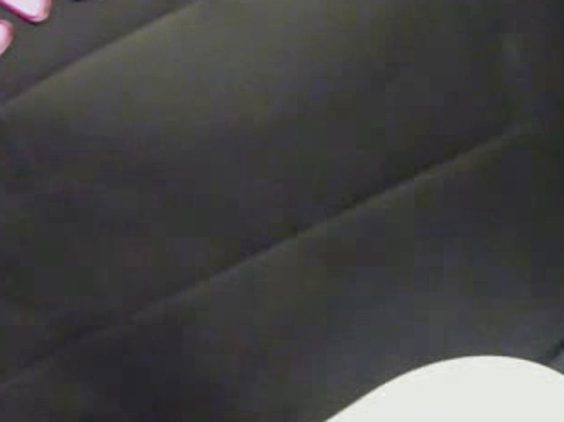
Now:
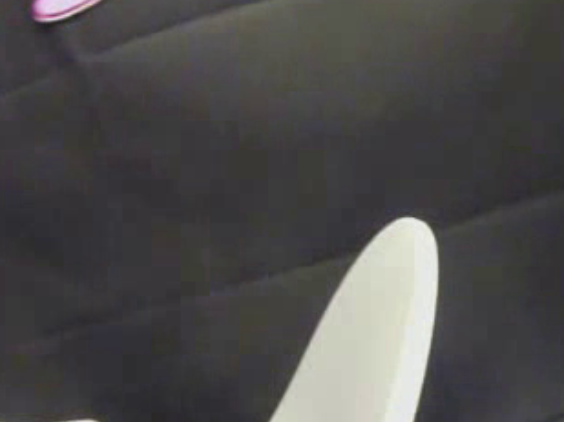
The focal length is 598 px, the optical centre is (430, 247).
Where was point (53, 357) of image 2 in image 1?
[31, 389]
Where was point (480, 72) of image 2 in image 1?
[364, 54]
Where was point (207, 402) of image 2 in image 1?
[179, 409]
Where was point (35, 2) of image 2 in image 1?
out of view
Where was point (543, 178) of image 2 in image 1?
[448, 145]
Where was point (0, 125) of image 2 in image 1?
out of view
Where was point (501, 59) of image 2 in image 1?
[382, 38]
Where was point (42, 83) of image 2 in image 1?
out of view
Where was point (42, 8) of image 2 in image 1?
out of view
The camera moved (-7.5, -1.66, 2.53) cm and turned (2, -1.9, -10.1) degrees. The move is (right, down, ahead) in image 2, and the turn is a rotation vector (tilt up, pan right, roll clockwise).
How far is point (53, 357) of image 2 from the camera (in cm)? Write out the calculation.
In image 1: (31, 389)
Lens distortion: too large to triangulate
Depth ≈ 72.1 cm
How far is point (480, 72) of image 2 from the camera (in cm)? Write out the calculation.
In image 1: (364, 54)
Lens distortion: too large to triangulate
Depth ≈ 72.0 cm
